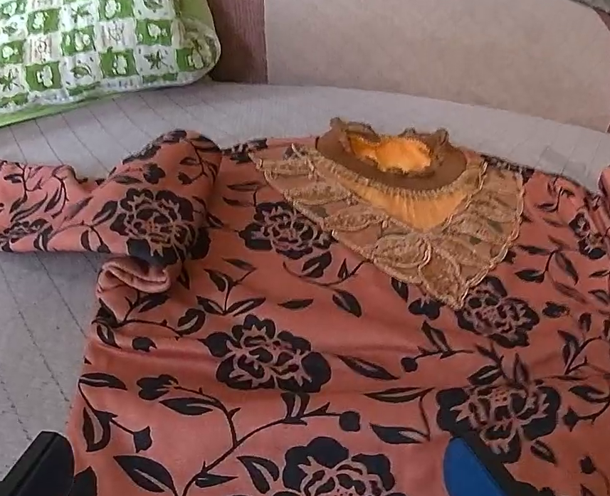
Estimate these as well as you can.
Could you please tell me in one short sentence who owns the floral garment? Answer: I'm sorry, but the photo can't show who owns it.
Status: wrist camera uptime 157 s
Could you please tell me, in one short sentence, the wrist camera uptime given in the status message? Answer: The wrist camera uptime is 157 s.
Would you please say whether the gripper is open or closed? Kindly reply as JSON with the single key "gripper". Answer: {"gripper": "open"}
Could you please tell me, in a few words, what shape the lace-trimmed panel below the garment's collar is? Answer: A downward-pointing triangle
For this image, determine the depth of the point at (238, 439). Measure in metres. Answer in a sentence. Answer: Seen from the camera, the point at (238, 439) lies at a depth of 0.204 metres.
